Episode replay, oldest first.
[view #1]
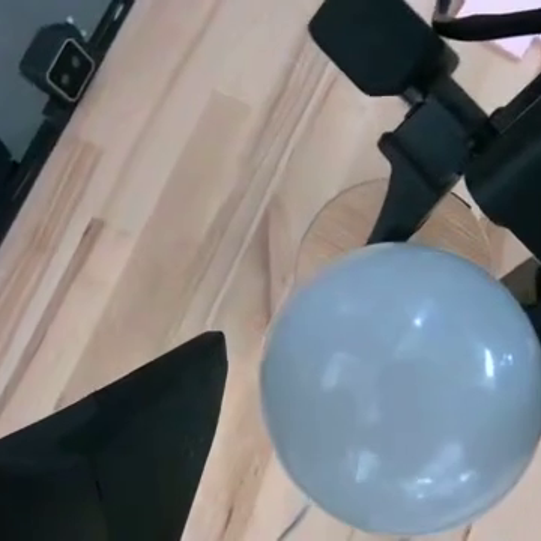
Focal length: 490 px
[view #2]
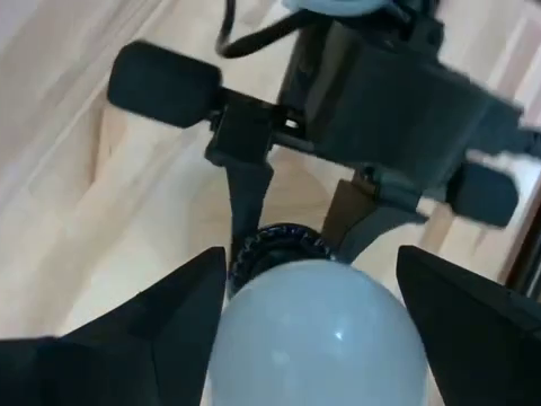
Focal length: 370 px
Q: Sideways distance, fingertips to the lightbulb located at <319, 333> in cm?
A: About 0.3 centimetres to the left.
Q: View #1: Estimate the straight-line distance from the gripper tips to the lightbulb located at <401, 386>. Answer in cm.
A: 1.8 centimetres away.
